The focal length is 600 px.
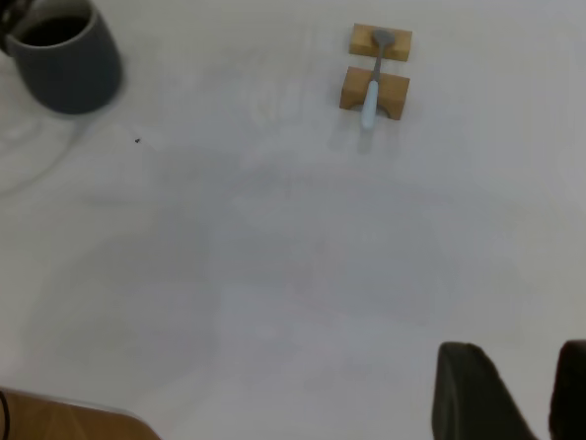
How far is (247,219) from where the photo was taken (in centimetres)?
52.0

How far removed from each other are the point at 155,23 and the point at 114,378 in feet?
1.232

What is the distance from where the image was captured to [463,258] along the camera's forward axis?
19.85 inches

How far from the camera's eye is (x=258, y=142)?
56.1 cm

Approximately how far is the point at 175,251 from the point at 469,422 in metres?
0.431

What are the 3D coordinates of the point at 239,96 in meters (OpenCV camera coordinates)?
(-0.053, -0.122, 0.588)

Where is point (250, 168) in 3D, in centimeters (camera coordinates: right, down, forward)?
(-3.9, -4.7, 54.6)

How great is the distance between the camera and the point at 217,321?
1.554ft

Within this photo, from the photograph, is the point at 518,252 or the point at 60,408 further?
the point at 518,252

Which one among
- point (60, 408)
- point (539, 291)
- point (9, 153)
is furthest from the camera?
point (9, 153)

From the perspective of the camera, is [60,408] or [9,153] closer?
[60,408]

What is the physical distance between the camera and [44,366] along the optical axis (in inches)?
17.86

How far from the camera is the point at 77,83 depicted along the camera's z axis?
538 millimetres

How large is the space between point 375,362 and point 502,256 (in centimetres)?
14.4

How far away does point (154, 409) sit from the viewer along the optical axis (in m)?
0.440

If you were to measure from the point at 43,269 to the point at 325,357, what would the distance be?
24.1cm

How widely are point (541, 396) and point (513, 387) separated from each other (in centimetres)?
2.0

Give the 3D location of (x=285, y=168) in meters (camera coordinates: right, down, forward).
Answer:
(-0.007, -0.047, 0.547)

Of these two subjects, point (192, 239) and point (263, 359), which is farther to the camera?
point (192, 239)

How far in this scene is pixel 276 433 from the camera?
0.433 m

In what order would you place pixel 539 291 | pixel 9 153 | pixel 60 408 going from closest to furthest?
pixel 60 408 < pixel 539 291 < pixel 9 153

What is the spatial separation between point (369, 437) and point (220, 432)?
0.107 m

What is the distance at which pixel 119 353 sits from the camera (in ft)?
1.508
